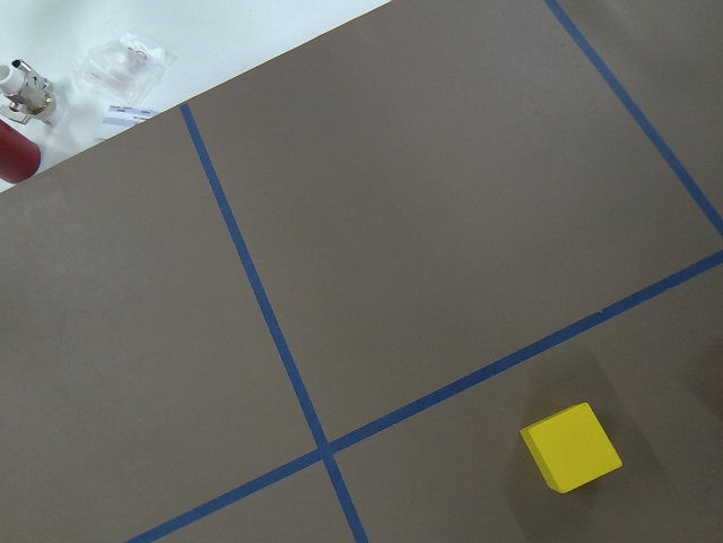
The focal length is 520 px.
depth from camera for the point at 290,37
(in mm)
699 millimeters

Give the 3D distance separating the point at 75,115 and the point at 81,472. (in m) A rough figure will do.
0.48 meters

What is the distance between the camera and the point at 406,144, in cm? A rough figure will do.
53 centimeters

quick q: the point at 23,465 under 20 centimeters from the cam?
nope

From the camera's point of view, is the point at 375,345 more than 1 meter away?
nope

